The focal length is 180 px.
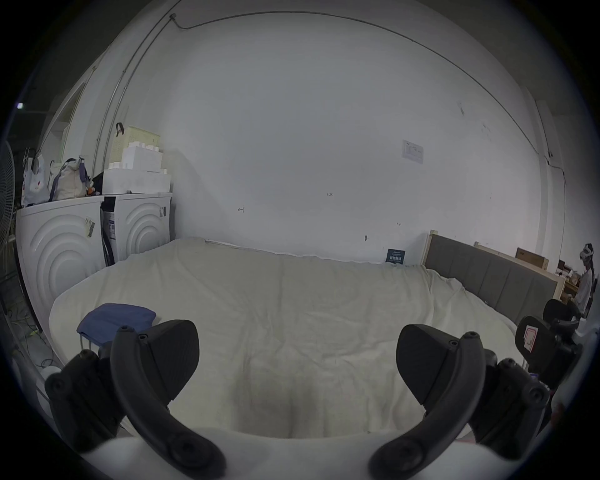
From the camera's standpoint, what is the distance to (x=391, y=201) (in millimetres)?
1269

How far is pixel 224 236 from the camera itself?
131.8 centimetres

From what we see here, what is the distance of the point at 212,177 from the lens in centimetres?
122.7

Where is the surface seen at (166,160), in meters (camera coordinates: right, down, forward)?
(-1.201, -0.723, 1.180)

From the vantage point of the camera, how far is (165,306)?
437 millimetres

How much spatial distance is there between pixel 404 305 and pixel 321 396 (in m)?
0.562

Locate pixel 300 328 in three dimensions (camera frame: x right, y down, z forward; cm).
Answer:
(-0.1, 26.2, 48.7)

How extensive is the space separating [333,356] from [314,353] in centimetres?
5.0

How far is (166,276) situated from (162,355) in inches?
29.95

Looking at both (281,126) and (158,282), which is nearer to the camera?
(158,282)

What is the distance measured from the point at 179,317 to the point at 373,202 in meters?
1.363

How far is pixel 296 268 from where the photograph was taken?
95.5 centimetres

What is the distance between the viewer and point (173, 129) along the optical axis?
3.683 feet

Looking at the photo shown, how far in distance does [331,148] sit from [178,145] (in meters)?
1.293

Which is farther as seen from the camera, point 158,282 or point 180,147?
point 180,147

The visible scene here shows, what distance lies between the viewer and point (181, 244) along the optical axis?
986mm

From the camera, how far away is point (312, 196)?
126.4cm

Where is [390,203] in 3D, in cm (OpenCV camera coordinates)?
(71.2, -29.6, 127.3)

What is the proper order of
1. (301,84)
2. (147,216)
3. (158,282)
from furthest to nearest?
(301,84), (147,216), (158,282)

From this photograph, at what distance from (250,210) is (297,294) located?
0.821 metres

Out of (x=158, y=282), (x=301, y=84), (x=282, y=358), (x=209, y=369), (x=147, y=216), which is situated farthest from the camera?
(x=301, y=84)

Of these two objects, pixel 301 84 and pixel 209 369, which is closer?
pixel 209 369

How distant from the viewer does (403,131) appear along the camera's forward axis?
1.144m
